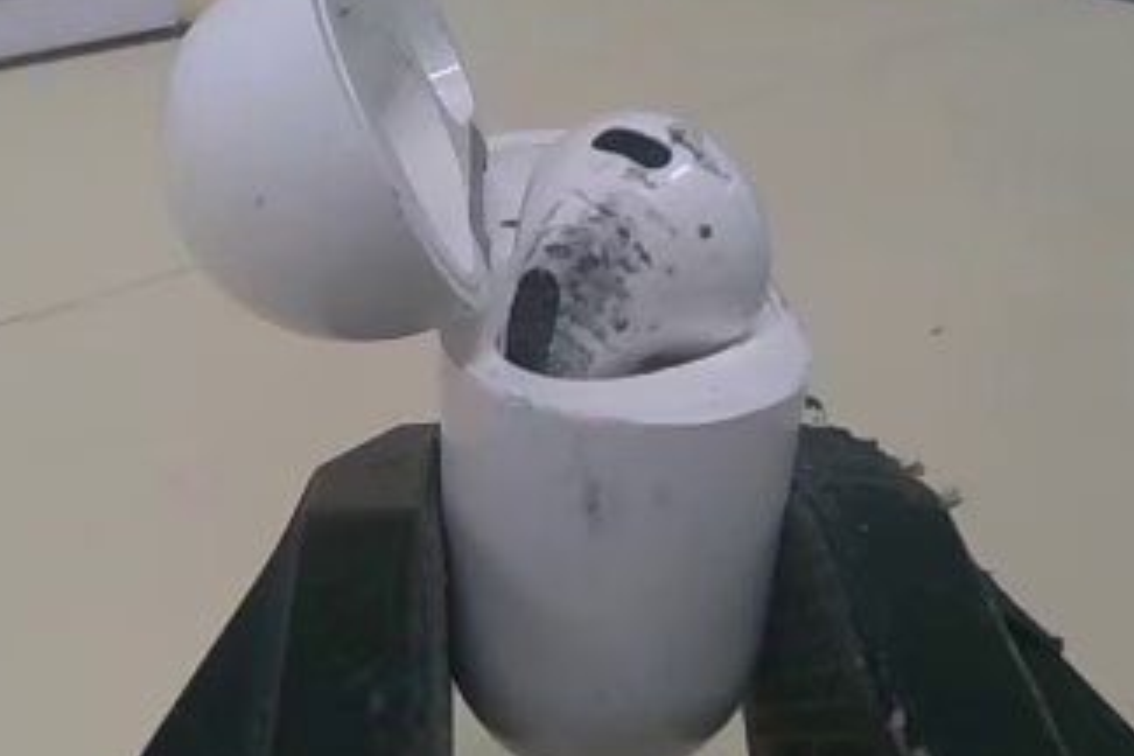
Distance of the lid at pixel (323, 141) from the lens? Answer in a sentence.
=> Its depth is about 67 mm.
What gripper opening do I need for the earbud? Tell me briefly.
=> Approximately 14 mm.
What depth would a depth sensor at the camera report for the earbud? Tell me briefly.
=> Around 71 mm.
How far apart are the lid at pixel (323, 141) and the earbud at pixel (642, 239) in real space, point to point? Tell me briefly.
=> approx 17 mm
